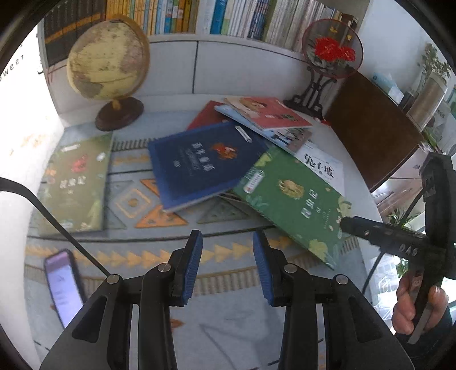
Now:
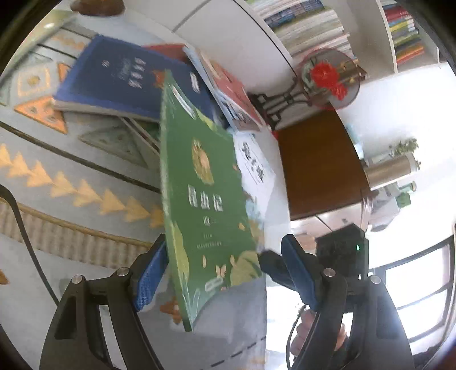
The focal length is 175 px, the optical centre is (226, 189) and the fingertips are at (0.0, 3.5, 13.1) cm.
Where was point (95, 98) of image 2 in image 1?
[192, 193]
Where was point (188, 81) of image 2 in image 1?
[239, 136]
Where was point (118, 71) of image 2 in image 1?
[190, 164]
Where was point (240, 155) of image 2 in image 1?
[309, 167]
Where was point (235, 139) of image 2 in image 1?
[298, 158]
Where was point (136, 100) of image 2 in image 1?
[219, 177]
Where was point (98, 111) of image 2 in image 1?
[201, 200]
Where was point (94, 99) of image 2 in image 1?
[192, 194]
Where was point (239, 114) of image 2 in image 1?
[289, 135]
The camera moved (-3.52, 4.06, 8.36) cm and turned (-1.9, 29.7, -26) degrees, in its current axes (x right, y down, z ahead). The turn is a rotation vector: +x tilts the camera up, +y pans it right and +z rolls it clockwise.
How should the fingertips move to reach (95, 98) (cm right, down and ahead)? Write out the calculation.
Same point in image 1: (192, 193)
Lens distortion: too large to triangulate
Estimated depth ≈ 12.5 cm
Right of the camera ≈ -13.6 cm
Down from the camera ≈ -9.5 cm
From the fingertips = (right, down, depth) - fingertips = (-13.6, -9.5, 12.5) - (0.0, 3.5, 13.1) = (-13.6, -13.0, -0.6) cm
Between the fingers? no
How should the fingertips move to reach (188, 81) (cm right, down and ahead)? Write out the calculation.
Same point in image 1: (239, 136)
Lens distortion: too large to triangulate
Estimated depth ≈ 24.5 cm
Right of the camera ≈ -6.2 cm
Down from the camera ≈ -17.8 cm
From the fingertips = (right, down, depth) - fingertips = (-6.2, -17.8, 24.5) - (0.0, 3.5, 13.1) = (-6.2, -21.3, 11.4) cm
Between the fingers? no
